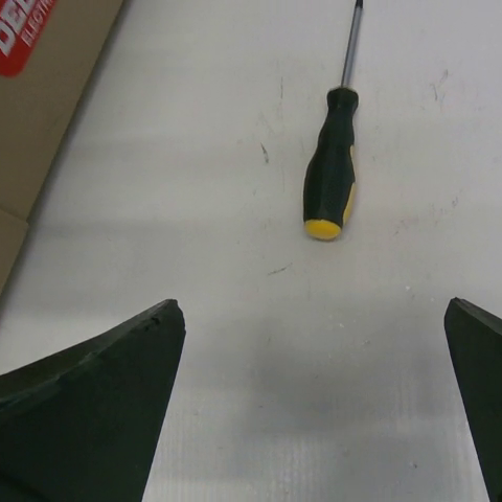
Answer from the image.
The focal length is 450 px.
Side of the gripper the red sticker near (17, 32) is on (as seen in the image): left
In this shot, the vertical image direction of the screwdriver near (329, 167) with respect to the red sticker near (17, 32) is down.
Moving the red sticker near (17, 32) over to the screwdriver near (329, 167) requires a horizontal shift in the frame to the right.
